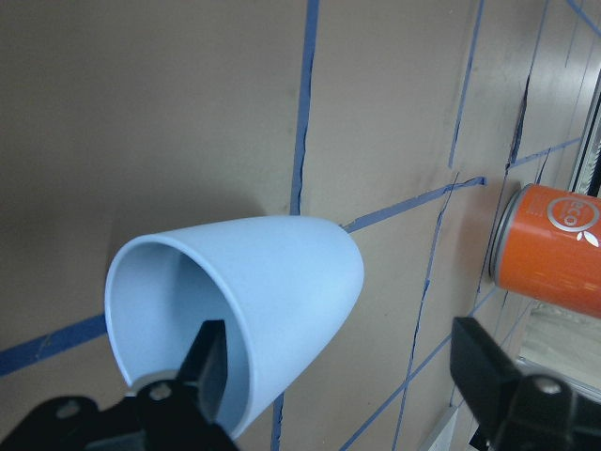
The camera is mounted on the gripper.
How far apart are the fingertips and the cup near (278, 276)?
30mm.
